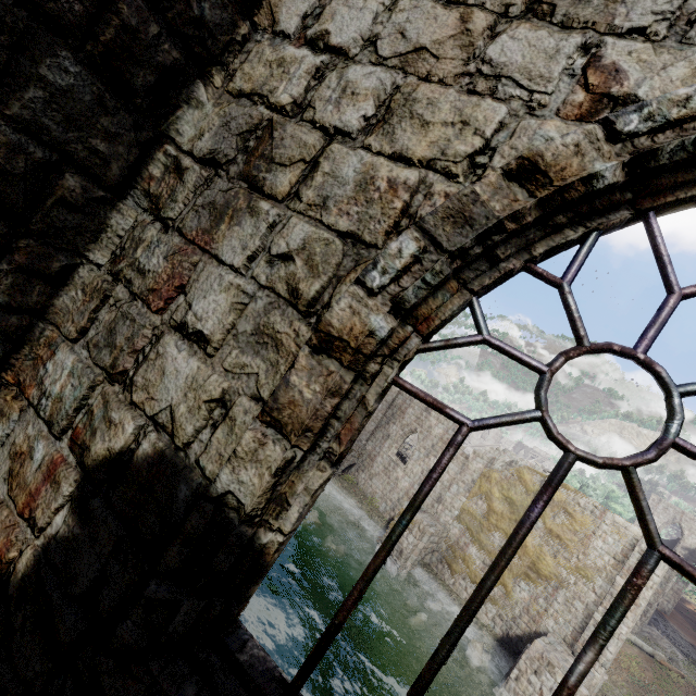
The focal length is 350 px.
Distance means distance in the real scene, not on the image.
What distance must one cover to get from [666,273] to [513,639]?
25806mm

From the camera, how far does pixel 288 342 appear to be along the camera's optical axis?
60.7 inches

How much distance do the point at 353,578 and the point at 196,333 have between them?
74.0 ft

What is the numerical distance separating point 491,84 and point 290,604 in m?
19.7

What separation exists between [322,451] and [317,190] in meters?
1.21

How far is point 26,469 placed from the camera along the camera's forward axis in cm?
184

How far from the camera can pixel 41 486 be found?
1787 millimetres

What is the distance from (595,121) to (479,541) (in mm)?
26208

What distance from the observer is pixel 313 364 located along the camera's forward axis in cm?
143

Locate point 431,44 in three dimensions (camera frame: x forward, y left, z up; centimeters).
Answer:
(165, -39, 144)

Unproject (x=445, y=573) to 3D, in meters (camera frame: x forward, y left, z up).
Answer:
(23.06, -6.45, -14.95)

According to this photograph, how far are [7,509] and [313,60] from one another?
9.40 feet

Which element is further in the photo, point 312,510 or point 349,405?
point 312,510

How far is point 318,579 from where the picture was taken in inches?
729

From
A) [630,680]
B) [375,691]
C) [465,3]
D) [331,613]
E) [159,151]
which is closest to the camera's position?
[465,3]

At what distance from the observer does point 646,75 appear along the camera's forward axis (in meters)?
1.33

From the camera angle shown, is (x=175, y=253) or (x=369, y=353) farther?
(x=175, y=253)

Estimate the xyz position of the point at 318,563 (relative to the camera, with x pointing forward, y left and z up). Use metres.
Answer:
(19.62, 1.69, -12.17)

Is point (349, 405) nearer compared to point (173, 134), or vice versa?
point (349, 405)

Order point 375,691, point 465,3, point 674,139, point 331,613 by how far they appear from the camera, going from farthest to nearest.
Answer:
point 331,613
point 375,691
point 465,3
point 674,139

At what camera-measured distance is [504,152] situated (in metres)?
1.43

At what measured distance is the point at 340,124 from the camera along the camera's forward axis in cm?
171

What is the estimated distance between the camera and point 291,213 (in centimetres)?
168
